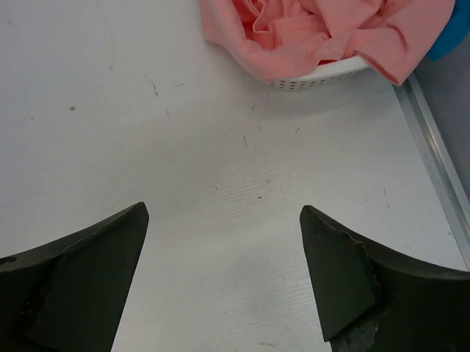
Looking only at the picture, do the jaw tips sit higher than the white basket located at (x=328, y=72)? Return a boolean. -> False
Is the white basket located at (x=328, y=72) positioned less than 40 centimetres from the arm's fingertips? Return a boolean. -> True
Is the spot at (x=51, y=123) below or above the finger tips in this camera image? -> Above
